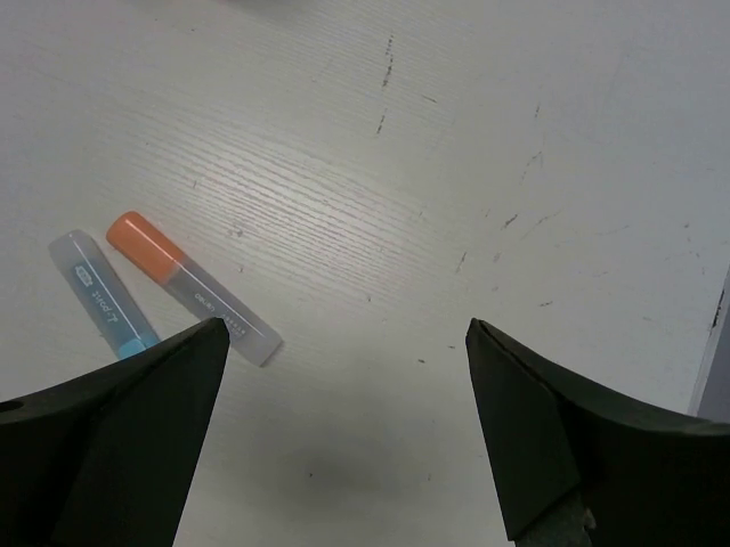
**how far is the orange-and-white marker at (188, 285) from the surface at (321, 227) in real life
(Unit: metres) Roughly is fine.**
I'd say 0.09 meters.

**How much more remote from the camera is the orange-and-white marker at (188, 285) than the surface at (557, 384) (metres)? Roughly is fine.**
Around 0.18 meters, I think.

**Quick one: depth of the surface at (278, 492) (metres)? Roughly is fine.**
Its depth is about 0.27 meters.

**Is the surface at (322, 450) out past 0.5 meters from the camera? Return a boolean.**
false

**What distance separates the surface at (460, 56) from the surface at (322, 450) (metres)? Roughly is fine.**
It comes to 0.27 meters.

**Is the surface at (460, 56) less than 0.5 meters out from the lens? Return a boolean.**
true

**From the camera, how far is the surface at (321, 227) (metres)? Roughly is fine.**
0.28 meters.

